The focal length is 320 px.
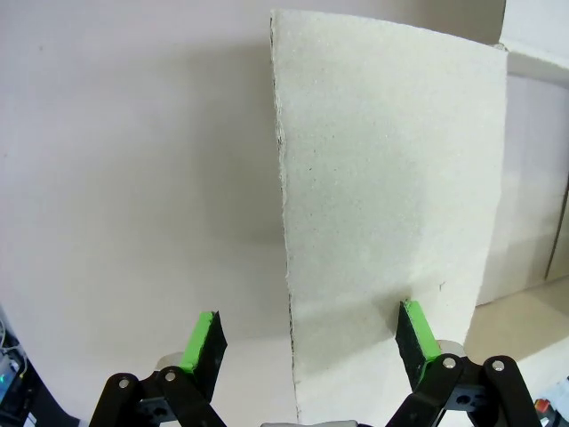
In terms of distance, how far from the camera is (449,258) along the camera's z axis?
14.0cm

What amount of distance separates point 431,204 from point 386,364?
0.289 ft

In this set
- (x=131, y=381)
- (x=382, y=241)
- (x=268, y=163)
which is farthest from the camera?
(x=268, y=163)

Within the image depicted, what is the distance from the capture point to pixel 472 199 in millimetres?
133

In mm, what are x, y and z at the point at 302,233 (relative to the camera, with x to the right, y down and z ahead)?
(10, 5, 123)

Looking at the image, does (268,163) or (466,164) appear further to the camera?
(268,163)

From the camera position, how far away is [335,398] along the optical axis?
0.160 metres

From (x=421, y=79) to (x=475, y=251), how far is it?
0.090m

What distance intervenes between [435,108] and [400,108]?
0.055 ft

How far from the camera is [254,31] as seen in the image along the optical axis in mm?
211

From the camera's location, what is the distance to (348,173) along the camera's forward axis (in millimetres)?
118

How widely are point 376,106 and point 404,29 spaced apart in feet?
0.113

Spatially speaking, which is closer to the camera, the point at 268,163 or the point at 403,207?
the point at 403,207

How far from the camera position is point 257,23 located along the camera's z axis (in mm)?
209

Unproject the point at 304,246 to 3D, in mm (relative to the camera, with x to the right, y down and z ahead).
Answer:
(11, 10, 125)

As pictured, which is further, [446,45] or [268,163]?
[268,163]

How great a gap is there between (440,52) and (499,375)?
12.2cm

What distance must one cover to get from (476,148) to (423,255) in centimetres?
5.5

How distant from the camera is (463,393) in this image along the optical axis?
0.086 meters

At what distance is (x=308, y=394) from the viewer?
0.156 metres

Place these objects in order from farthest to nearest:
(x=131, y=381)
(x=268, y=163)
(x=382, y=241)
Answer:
(x=268, y=163) → (x=382, y=241) → (x=131, y=381)

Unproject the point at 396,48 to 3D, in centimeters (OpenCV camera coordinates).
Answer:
(4.5, -6.5, 10.4)

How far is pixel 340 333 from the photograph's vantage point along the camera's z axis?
0.466 ft
